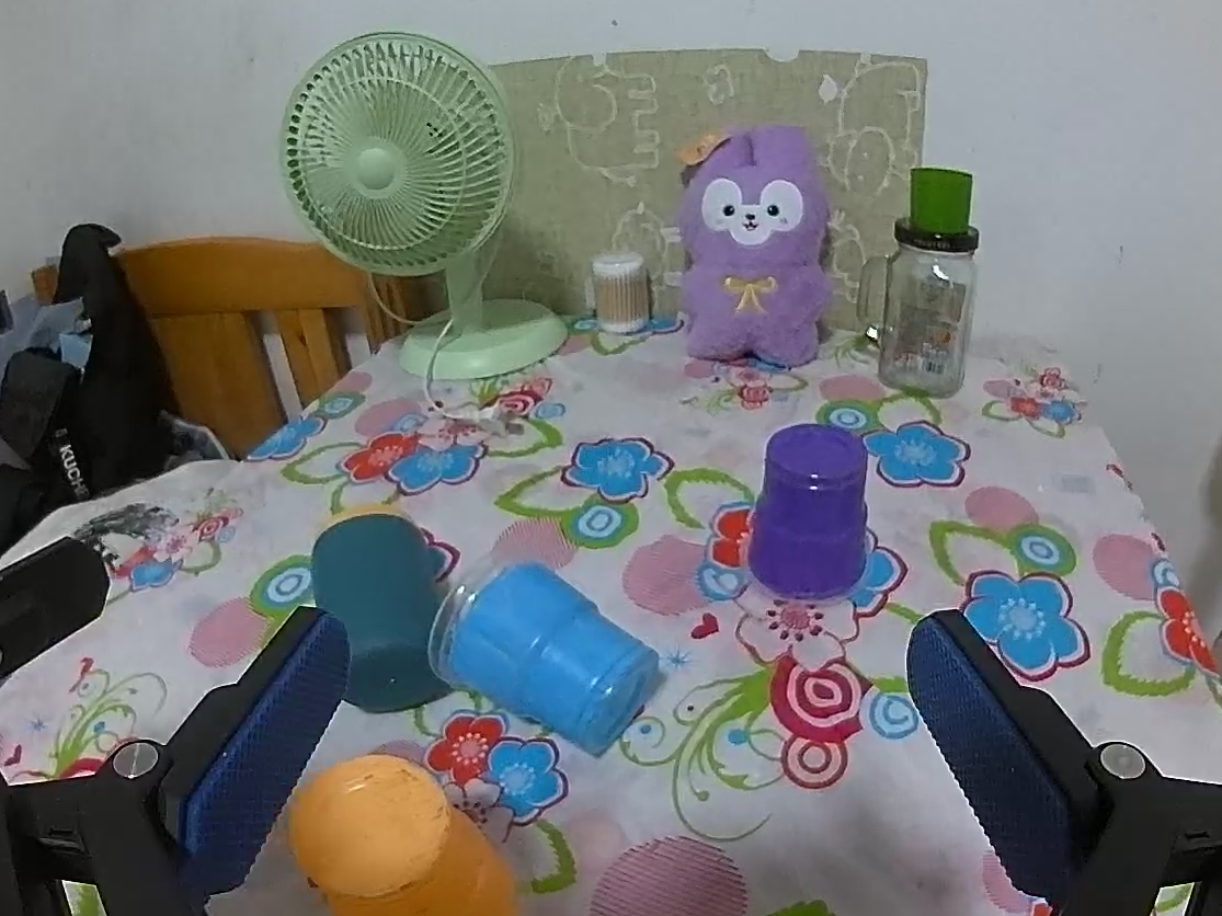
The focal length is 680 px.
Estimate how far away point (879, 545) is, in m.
0.380
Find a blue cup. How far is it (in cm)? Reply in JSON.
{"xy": [546, 654], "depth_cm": 25.9}
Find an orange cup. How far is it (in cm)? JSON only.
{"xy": [403, 868], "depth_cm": 15.3}
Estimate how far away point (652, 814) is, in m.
0.244
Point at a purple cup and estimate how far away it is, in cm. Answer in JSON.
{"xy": [811, 512], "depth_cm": 32.1}
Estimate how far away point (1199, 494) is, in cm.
62.4
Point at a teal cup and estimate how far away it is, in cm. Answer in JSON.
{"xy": [381, 616], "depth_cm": 28.6}
